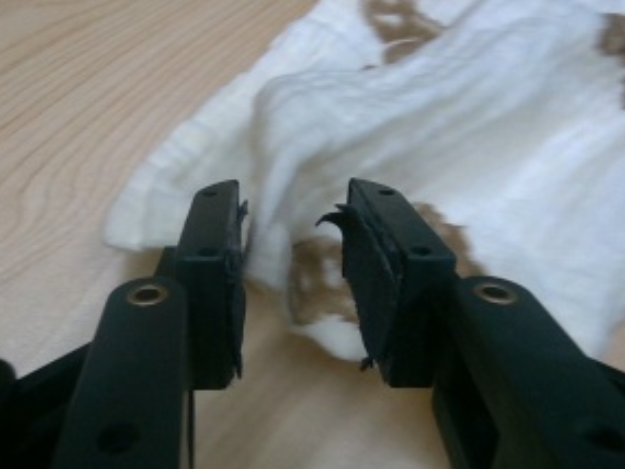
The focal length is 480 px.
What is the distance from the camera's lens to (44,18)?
0.180 m

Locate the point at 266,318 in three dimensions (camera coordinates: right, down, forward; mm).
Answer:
(-14, 25, 143)

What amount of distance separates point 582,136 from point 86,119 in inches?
7.36

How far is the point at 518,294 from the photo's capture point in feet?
0.250

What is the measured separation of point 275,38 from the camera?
0.199m

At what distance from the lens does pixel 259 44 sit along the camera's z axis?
0.642 feet

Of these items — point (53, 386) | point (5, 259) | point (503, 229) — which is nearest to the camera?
point (53, 386)

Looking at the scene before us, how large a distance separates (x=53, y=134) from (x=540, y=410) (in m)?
0.163

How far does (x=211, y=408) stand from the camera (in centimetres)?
12.8

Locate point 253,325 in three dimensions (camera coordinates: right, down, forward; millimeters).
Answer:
(-18, 27, 141)

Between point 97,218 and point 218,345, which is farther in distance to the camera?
point 97,218

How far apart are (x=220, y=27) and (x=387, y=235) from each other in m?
0.149

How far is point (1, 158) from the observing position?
5.85 inches

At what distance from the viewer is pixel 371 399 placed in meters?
0.138

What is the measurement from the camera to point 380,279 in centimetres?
8.6

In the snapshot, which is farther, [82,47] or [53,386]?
[82,47]

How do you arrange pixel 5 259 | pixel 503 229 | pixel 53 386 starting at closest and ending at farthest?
pixel 53 386
pixel 5 259
pixel 503 229

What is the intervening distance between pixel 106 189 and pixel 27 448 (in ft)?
0.358

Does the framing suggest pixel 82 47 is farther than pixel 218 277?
Yes

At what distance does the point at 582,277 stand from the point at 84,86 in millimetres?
184

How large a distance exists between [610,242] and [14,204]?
19.8 cm

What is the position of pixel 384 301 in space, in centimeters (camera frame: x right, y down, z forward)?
(1.2, 1.1, 8.4)

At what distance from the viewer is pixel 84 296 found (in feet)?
0.440
